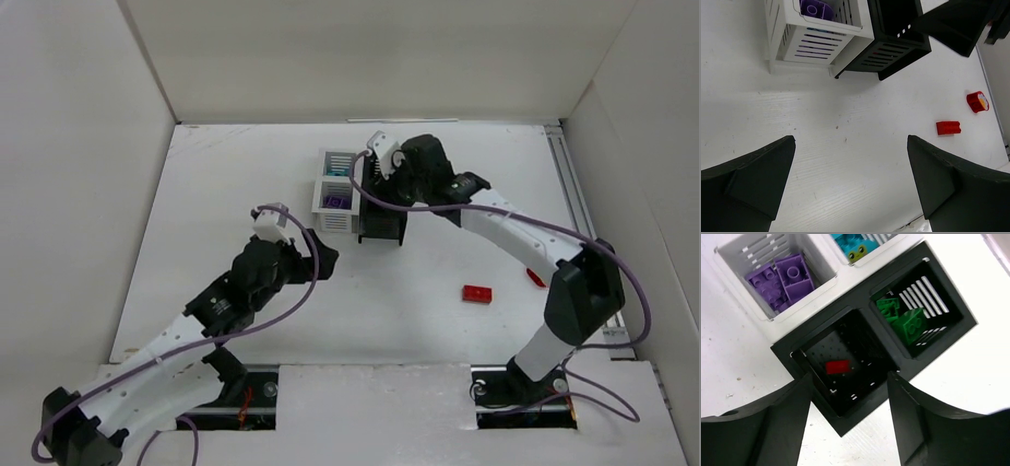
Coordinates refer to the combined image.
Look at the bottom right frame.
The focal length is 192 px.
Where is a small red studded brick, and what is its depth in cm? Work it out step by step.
Pixel: (838, 367)
Endpoints: (825, 368), (849, 365)
Span in the image = √((849 - 825)² + (368 - 365)²) = 24 px
Physical span ≈ 3.5 cm
Distance = focal length × physical span / span in the image = 192 × 3.5 / 24 = 28.0 cm
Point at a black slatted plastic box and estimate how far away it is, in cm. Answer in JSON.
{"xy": [846, 306], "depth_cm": 18.1}
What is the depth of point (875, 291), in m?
0.19
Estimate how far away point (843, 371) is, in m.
0.28
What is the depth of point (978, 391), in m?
0.35
